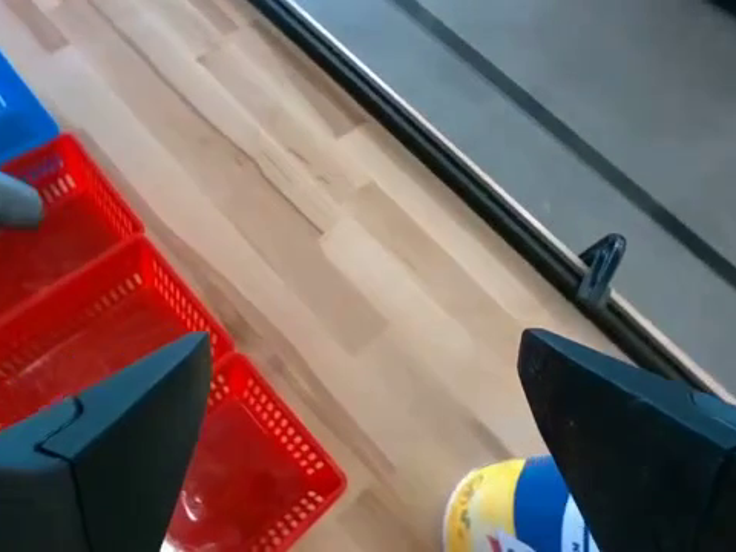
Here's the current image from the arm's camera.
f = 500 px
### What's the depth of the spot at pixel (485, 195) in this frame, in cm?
47.7

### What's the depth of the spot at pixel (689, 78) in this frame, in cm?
179.9

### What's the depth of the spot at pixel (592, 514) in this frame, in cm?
8.8

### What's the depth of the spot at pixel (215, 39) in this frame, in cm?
50.9

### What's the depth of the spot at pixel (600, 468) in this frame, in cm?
8.5

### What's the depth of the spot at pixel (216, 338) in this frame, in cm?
33.8

